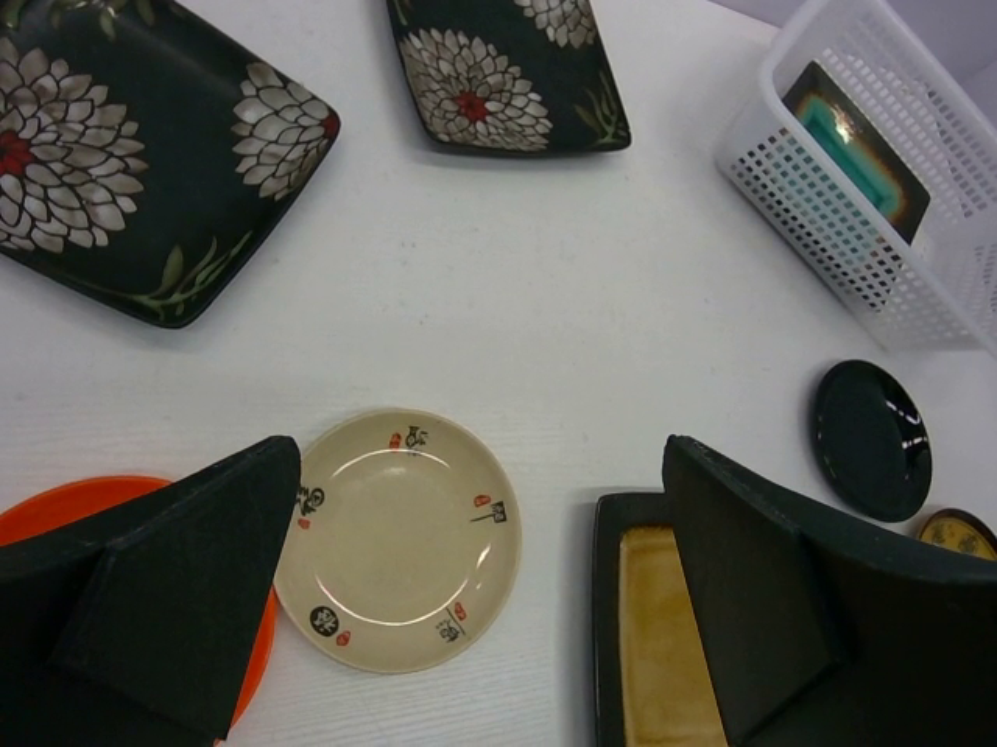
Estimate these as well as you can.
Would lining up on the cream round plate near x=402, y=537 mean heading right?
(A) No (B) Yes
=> A
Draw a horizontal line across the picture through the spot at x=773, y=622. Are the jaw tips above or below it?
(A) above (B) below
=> A
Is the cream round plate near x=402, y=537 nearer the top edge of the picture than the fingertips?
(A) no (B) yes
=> A
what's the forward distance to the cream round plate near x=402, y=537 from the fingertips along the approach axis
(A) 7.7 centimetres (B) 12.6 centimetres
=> A
